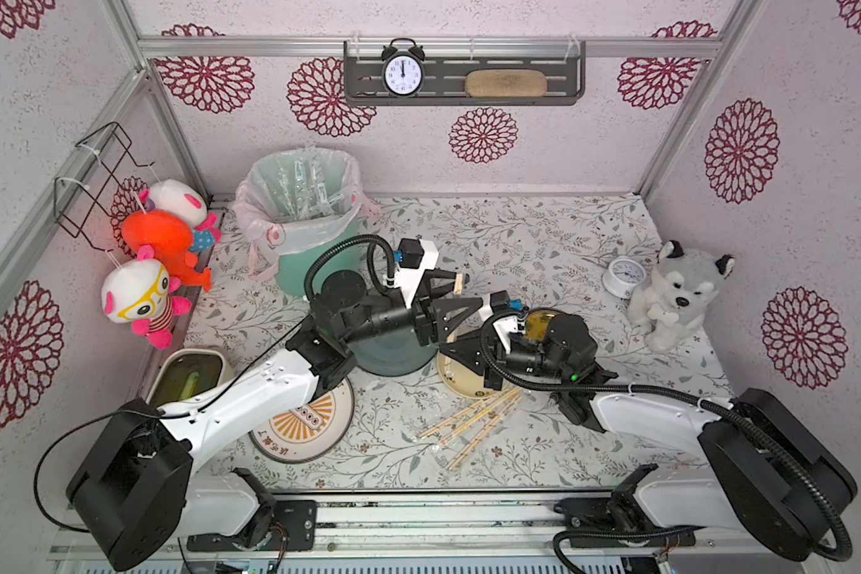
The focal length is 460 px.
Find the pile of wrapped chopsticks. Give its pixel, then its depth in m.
(452, 436), 0.845 m
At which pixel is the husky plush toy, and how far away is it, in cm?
(672, 303), 85.6 cm
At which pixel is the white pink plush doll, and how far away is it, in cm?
(205, 226), 103.0 cm
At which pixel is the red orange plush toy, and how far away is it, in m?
(181, 260), 0.982 m
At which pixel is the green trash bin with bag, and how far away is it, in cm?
(292, 197), 94.4 cm
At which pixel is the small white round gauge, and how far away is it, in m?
(623, 275), 1.031 m
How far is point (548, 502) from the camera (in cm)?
79.2
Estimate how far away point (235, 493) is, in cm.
60.4
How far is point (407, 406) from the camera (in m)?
0.887
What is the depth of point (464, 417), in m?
0.872
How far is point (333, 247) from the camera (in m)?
0.523
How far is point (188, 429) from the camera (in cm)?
44.8
